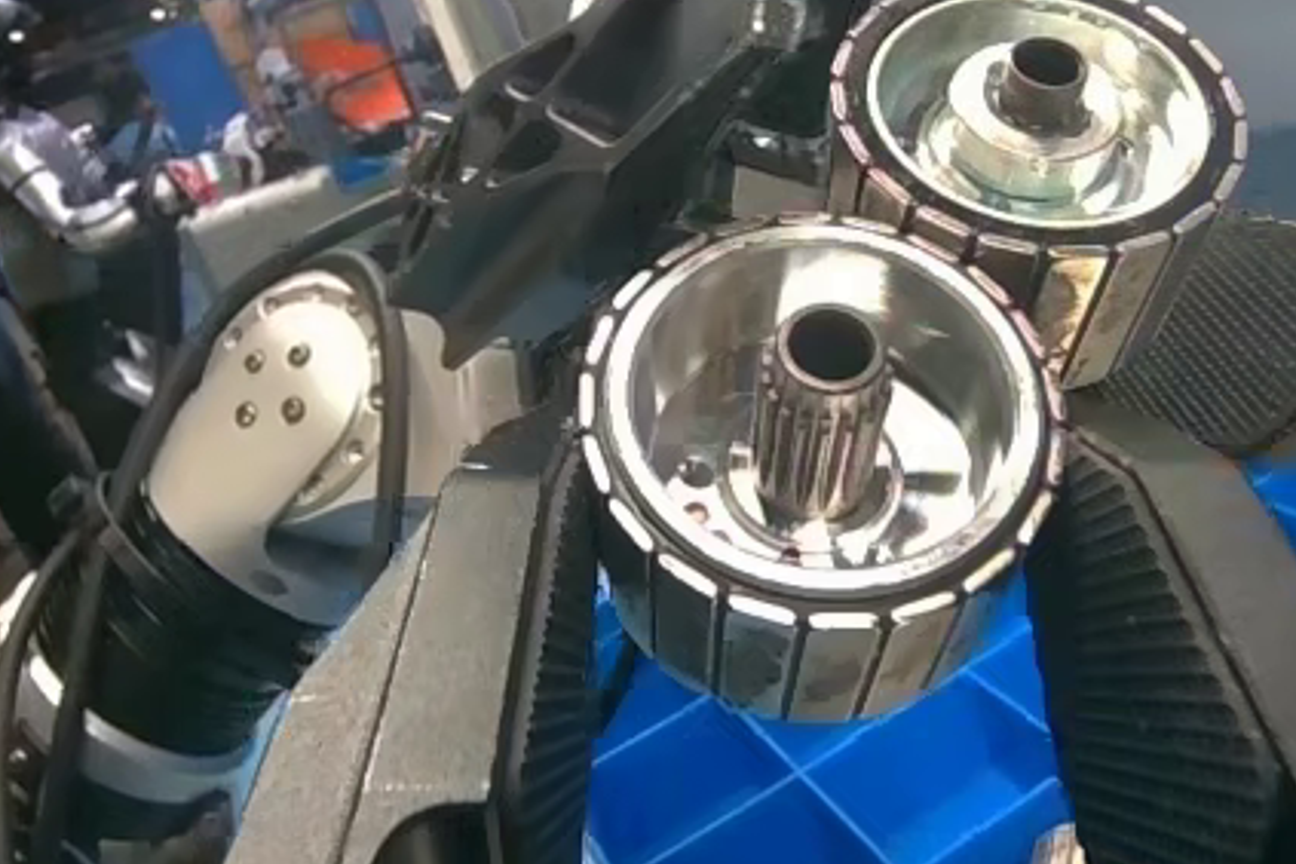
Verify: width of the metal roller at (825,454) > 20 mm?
yes

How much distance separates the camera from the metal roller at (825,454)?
approx. 3.2 in

